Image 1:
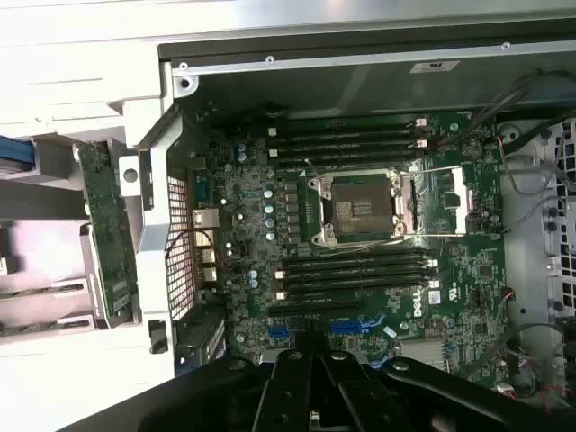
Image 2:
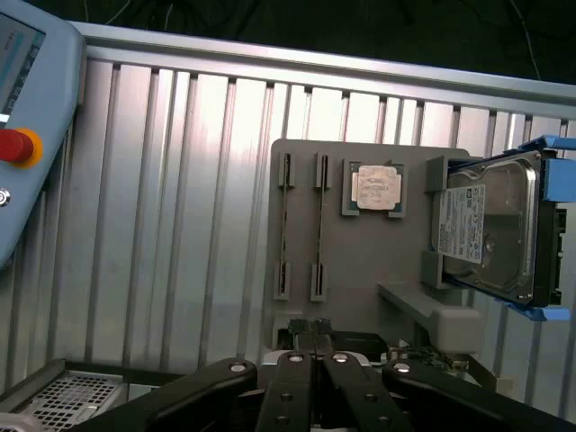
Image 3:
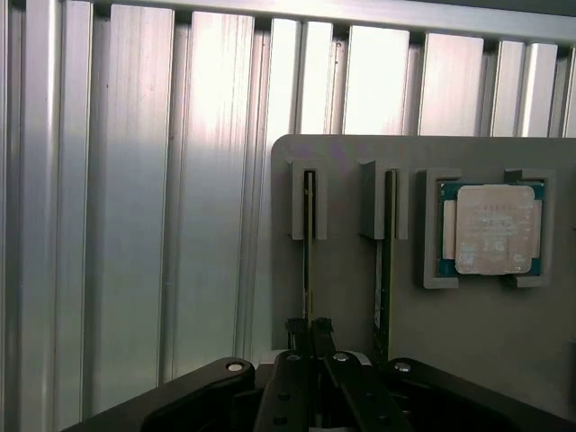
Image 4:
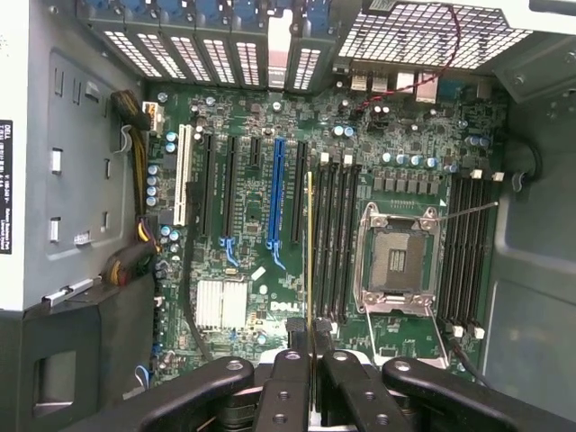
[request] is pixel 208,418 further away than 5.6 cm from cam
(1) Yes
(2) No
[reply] (1)
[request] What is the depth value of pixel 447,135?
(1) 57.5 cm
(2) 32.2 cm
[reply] (2)
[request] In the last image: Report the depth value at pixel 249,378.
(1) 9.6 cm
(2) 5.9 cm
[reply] (1)
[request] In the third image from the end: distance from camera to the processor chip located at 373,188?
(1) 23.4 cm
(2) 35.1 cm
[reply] (2)
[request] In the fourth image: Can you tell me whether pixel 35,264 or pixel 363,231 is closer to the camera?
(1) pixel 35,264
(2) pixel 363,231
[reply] (1)
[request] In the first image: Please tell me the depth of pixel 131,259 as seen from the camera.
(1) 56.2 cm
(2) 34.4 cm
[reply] (2)
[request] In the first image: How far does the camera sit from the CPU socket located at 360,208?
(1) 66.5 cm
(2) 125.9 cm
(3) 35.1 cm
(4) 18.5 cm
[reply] (3)
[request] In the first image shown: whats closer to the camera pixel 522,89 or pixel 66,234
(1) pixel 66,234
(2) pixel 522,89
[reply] (2)
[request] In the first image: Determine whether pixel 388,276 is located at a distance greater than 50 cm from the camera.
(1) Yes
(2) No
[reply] (2)
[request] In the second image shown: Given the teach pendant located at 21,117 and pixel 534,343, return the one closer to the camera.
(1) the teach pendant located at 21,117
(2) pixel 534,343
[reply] (1)
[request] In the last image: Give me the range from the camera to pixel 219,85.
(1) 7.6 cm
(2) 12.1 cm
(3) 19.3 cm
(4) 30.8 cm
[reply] (4)
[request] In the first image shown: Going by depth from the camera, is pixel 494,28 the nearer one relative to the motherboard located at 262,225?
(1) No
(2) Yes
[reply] (2)
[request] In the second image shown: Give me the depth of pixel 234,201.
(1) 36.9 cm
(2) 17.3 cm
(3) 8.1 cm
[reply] (1)
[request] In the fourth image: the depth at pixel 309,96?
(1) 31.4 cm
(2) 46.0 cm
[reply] (1)
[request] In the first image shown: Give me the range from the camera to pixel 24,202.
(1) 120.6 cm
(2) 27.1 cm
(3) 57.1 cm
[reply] (2)
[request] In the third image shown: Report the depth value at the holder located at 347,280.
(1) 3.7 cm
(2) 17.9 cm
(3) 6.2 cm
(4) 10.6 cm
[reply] (2)
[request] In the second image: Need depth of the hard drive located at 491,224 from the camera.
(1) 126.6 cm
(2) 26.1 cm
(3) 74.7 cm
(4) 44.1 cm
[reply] (2)
